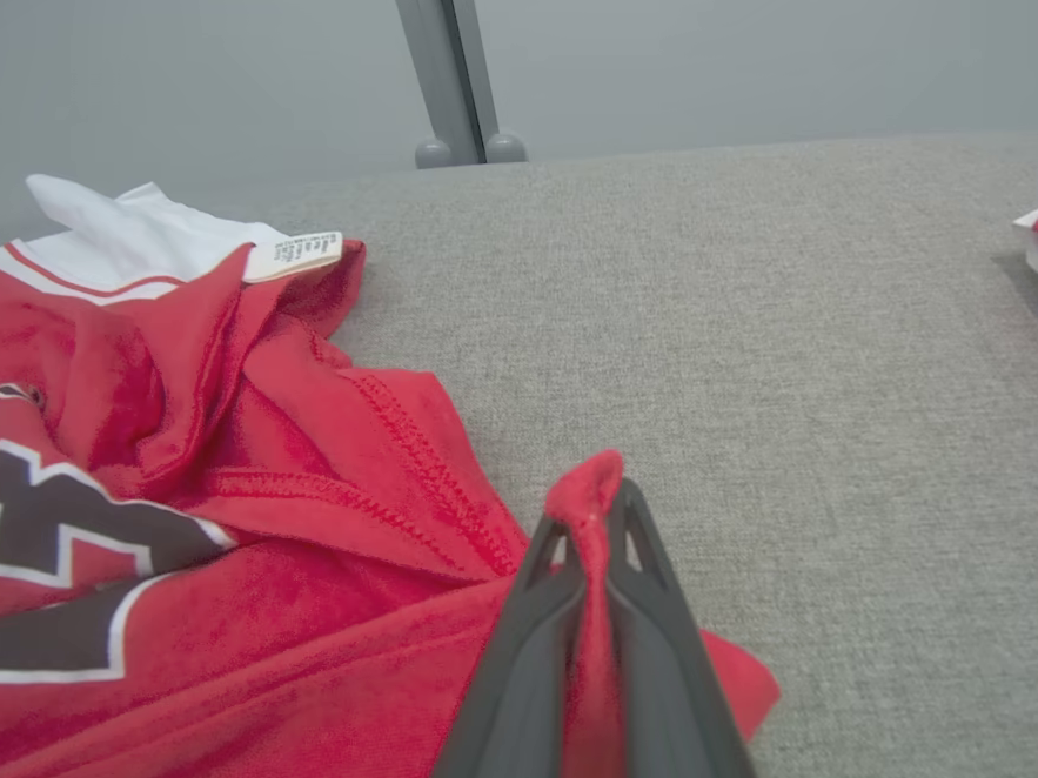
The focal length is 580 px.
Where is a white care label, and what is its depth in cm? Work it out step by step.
Location: (305, 252)
Edge pixels: (246, 266), (341, 243)
Size in pixels = √((341 − 246)² + (266 − 243)²) = 98 px
Actual size ≈ 3.1 cm
Distance from the camera = focal length × actual size / size in pixels = 580 × 3.1 / 98 = 18.3 cm
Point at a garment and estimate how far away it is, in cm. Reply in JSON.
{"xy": [179, 542], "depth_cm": 12.5}
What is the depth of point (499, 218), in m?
0.256
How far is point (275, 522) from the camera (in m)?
0.124
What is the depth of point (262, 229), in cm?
24.2
